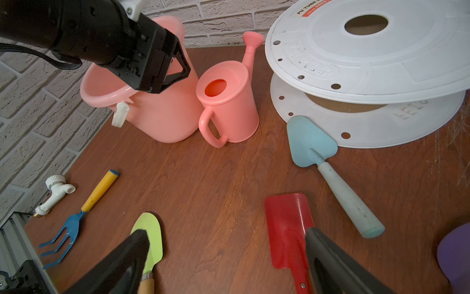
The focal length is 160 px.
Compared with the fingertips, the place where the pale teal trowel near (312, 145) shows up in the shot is higher.
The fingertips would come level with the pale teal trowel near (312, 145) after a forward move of 7.6 in.
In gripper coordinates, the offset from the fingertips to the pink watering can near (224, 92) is 0.3 in left, 1.6 in up and 8.1 in forward.
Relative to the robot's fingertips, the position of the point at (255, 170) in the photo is higher.
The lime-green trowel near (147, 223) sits 11.6 in from the gripper's fingertips.
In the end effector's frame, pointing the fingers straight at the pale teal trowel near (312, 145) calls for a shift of 5.7 in right and 1.6 in down.
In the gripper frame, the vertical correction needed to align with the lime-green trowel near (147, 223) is 7.3 in down.
